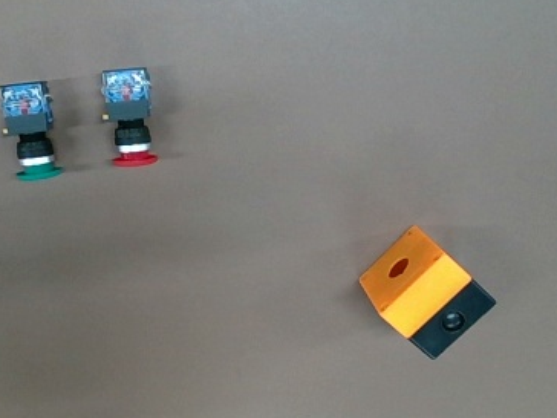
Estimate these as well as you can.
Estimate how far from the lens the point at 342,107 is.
about 51.1 centimeters
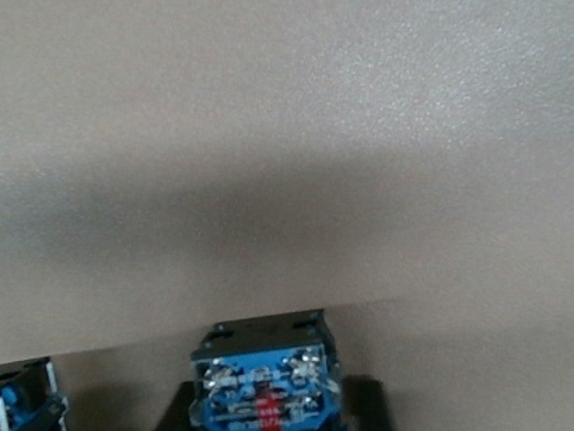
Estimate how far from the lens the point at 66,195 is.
about 15.7 centimeters
